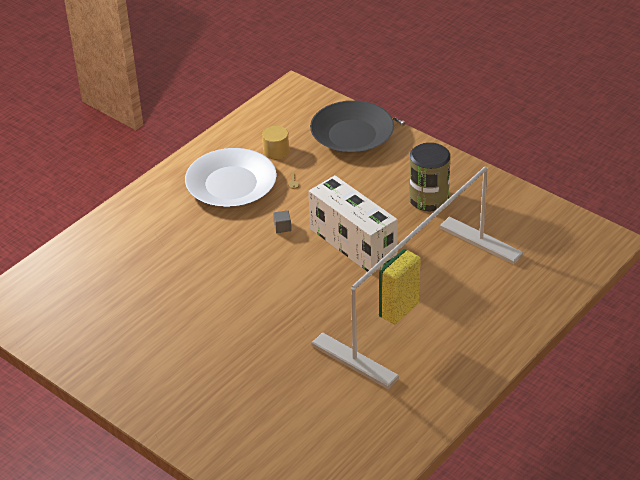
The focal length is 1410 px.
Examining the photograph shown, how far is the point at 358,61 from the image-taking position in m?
4.30

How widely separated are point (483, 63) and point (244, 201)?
182.2 centimetres

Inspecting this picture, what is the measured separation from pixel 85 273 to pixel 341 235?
0.46 metres

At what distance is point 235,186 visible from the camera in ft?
8.79

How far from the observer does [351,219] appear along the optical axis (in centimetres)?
246.4

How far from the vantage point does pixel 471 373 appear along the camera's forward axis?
2314 millimetres

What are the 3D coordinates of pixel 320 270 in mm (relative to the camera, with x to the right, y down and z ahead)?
(1, 54, 2506)

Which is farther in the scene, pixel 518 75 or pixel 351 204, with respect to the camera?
pixel 518 75

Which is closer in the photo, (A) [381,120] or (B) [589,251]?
(B) [589,251]

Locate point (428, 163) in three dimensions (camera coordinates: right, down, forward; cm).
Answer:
(19.5, -13.8, 254.5)

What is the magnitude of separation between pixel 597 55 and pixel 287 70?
941 millimetres

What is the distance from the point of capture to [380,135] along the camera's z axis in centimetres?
277.3

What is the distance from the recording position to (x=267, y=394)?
90.26 inches

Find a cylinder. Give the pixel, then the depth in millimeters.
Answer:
(275, 142), 2713 millimeters

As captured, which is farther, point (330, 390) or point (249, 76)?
point (249, 76)

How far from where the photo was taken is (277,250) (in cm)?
254.8

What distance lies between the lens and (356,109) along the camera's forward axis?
111.32 inches

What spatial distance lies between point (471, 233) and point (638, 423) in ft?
2.99

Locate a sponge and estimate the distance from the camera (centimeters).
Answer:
[399,286], 227.4 centimeters
